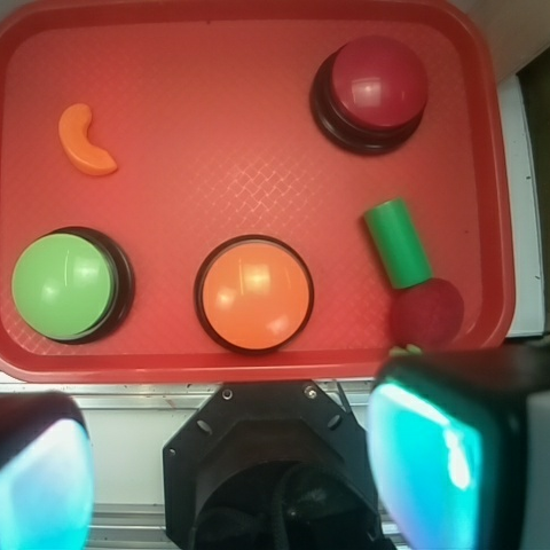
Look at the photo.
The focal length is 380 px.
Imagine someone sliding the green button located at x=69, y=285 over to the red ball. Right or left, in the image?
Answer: right
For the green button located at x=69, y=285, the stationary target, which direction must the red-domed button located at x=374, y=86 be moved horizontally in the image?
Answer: left
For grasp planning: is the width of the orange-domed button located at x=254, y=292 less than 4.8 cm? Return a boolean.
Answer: false
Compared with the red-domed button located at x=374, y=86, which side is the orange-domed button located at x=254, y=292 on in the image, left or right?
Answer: left
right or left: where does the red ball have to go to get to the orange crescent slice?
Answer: left
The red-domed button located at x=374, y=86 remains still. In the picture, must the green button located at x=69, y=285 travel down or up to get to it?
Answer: up
